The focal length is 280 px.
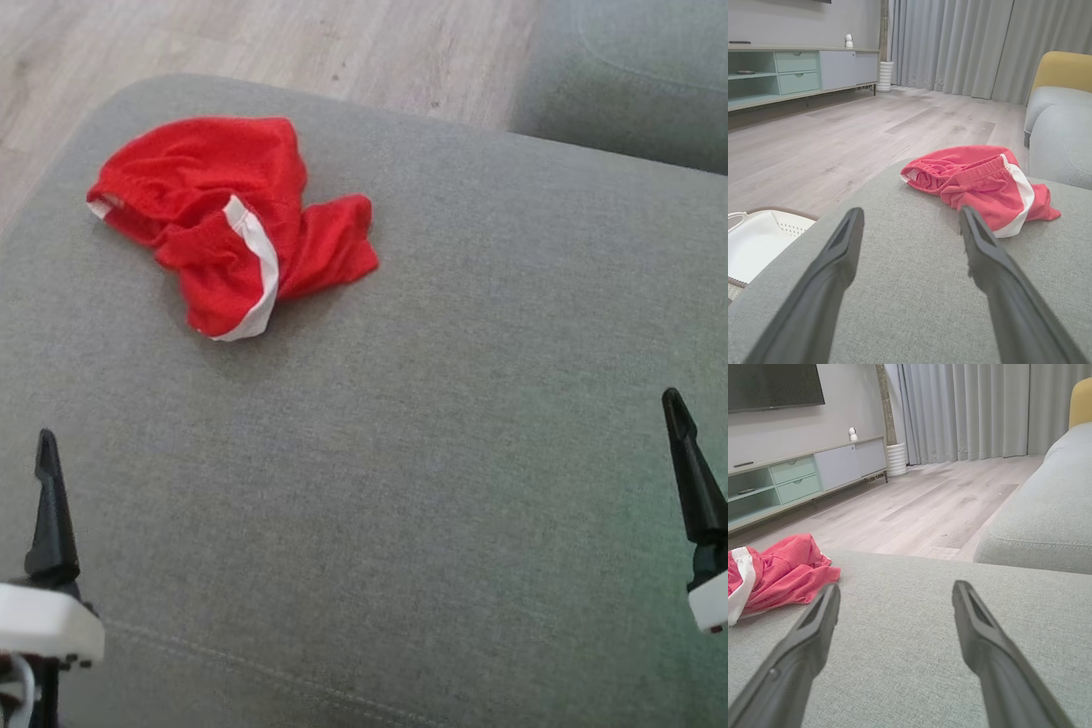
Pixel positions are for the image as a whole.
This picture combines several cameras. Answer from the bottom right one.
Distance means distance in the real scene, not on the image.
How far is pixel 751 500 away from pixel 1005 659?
2.398m

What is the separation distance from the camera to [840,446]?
2591mm

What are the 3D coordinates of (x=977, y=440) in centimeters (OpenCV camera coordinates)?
(85.3, -132.9, 371.3)

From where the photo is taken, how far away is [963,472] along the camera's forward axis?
311.6 centimetres

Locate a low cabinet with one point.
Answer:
[773, 490]

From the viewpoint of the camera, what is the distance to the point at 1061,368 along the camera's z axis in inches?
119.90

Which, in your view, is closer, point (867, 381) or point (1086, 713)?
point (1086, 713)

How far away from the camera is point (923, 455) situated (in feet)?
13.700

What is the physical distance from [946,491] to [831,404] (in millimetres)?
1580

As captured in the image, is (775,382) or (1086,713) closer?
(1086,713)

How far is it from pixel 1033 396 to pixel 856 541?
2.830 metres

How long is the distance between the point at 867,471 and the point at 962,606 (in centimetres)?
299.5

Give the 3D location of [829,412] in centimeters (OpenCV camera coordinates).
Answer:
(-83.4, -137.4, 294.4)

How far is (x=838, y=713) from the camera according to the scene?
0.672 ft

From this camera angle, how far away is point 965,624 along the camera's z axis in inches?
3.45

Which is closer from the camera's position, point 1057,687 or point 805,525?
point 1057,687

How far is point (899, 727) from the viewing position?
18.7cm

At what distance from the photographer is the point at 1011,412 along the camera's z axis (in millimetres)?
3422
